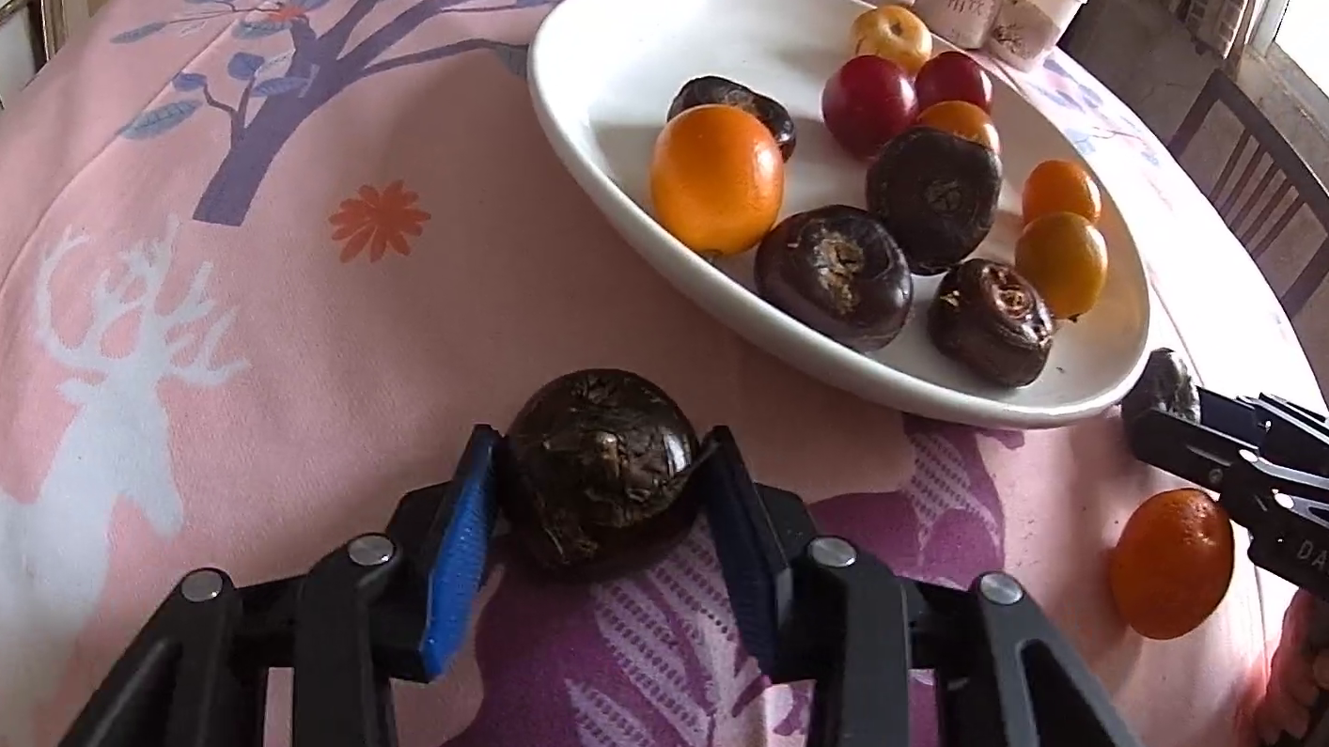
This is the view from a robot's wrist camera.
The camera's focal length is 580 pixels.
real distance the white plate at (615, 53) to the orange at (713, 167):
9.5 centimeters
the orange at (713, 167) width, estimated:
3.6 centimeters
the orange at (713, 167) distance to camera:
14.3 centimeters
